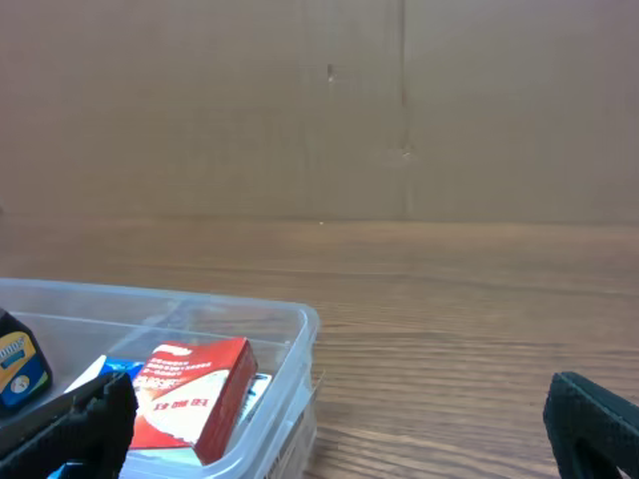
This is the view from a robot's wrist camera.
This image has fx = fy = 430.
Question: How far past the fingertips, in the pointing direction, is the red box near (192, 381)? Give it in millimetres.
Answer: About 135 millimetres.

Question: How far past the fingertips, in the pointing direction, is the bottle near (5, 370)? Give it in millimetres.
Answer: About 196 millimetres.

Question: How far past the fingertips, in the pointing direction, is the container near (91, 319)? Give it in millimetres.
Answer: About 225 millimetres.

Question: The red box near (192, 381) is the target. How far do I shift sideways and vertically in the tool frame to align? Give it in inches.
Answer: Left by 3.5 inches, down by 4.8 inches.

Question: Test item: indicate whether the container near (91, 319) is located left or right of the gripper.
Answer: Left.

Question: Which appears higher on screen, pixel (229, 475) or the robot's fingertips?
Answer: The robot's fingertips.

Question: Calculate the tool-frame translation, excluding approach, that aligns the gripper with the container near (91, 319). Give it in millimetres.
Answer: Left by 205 millimetres, down by 141 millimetres.

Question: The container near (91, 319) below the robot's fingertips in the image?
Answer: No.

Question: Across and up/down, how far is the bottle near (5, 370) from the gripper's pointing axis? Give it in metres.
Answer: Left by 0.267 metres, down by 0.170 metres.

